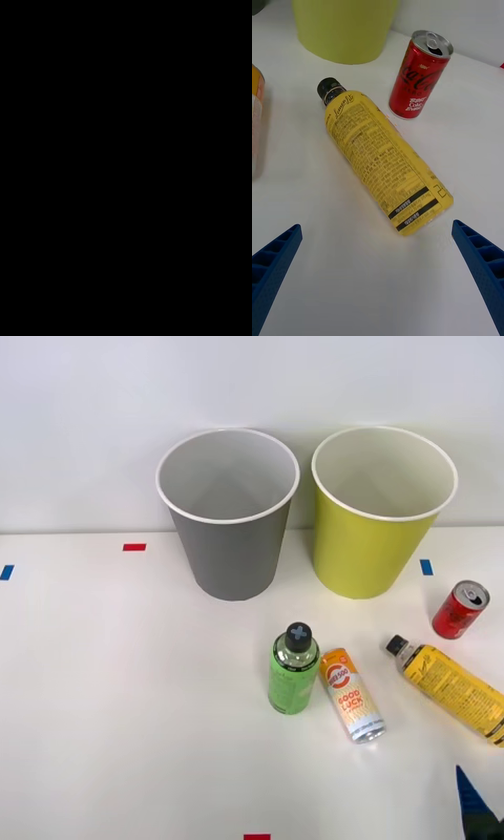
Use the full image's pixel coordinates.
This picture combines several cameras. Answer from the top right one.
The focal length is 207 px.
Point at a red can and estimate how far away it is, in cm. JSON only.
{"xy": [419, 75], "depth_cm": 24.7}
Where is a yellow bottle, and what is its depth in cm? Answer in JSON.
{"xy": [383, 165], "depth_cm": 19.3}
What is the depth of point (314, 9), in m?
0.281
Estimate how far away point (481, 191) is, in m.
0.279
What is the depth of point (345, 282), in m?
0.188
